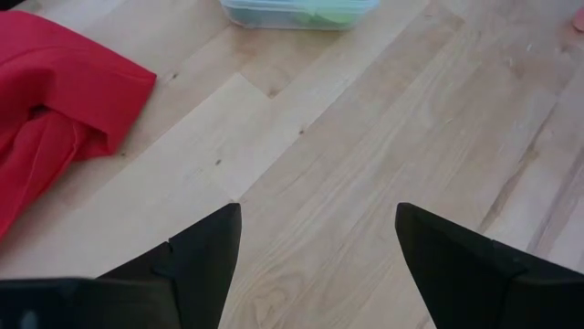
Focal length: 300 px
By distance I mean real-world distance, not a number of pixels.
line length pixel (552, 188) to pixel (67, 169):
47.0 cm
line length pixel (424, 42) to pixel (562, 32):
19.5 cm
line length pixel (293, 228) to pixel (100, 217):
16.3 cm
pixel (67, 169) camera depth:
25.6 cm
